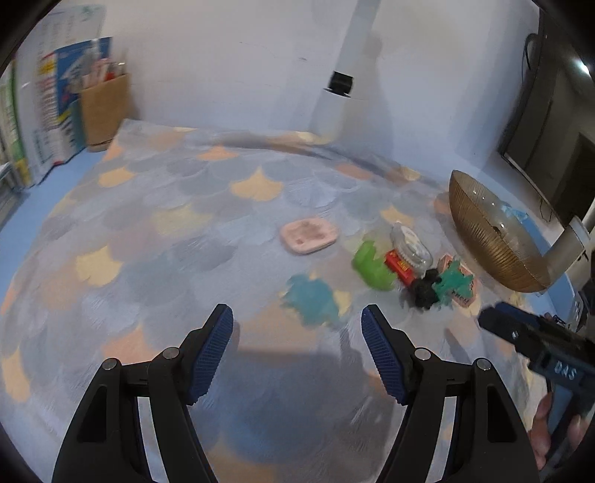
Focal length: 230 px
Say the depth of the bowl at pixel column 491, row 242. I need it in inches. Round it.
8 in
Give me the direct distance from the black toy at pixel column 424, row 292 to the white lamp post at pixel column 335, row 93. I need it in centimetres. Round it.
27 cm
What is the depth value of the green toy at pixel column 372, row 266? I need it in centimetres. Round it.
19 cm
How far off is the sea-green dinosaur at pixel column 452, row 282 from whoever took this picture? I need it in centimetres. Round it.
19 cm
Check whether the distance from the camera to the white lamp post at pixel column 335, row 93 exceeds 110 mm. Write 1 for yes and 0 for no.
1
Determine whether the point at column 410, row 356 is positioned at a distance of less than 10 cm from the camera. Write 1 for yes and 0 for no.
1
